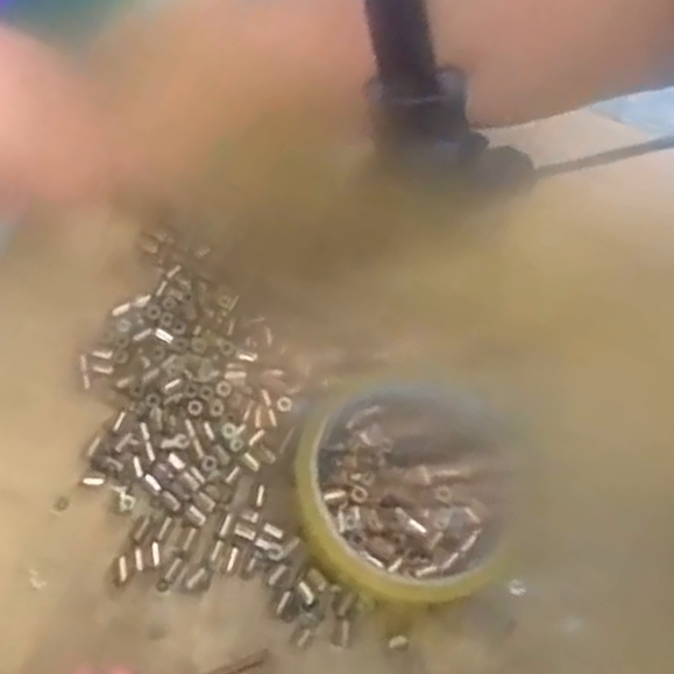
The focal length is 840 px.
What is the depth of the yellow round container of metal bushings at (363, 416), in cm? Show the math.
Opposite edges: (399, 381), (399, 605)
Real span: about 9.0 cm
Span in pixels = 605 - 381 = 224 px
Depth = focal length * real span / span in pixels = 840 * 9.0 / 224 = 33.8 cm
